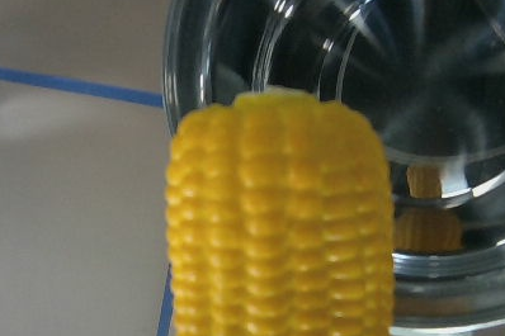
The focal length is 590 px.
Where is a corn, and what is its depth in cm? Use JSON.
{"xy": [279, 190], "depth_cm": 11.1}
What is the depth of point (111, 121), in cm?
45.6
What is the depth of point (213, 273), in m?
0.115
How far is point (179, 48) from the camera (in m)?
0.293
